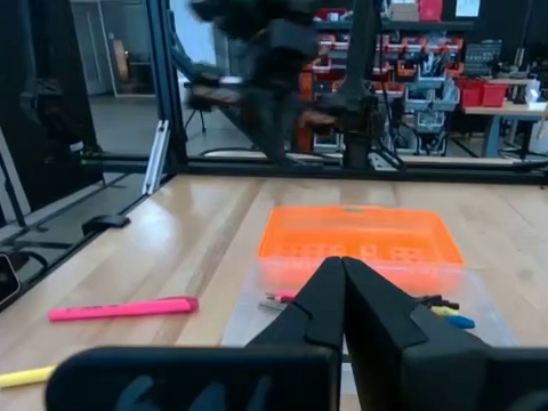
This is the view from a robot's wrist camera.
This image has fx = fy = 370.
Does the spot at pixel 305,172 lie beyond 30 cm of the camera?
Yes
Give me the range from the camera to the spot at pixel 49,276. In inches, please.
~16.7 in
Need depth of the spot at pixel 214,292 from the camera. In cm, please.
~38.5 cm
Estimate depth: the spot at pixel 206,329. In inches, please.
~13.2 in
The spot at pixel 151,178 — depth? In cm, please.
~66.7 cm
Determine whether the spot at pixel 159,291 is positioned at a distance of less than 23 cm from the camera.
No
